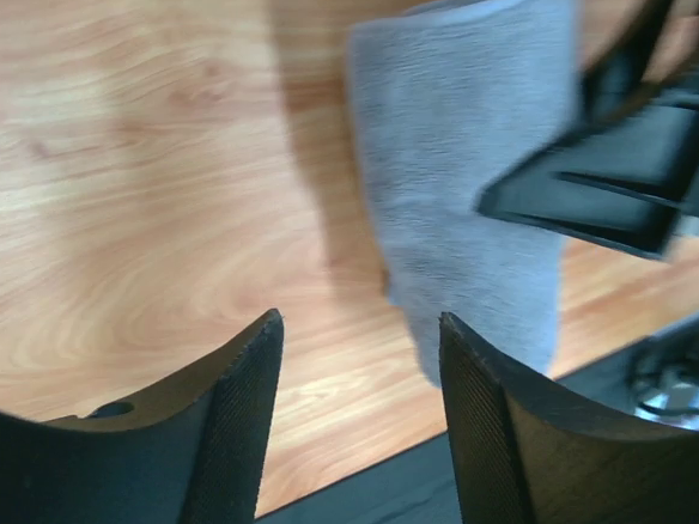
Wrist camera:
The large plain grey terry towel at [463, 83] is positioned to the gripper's right.
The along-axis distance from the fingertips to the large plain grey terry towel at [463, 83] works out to 81 mm.
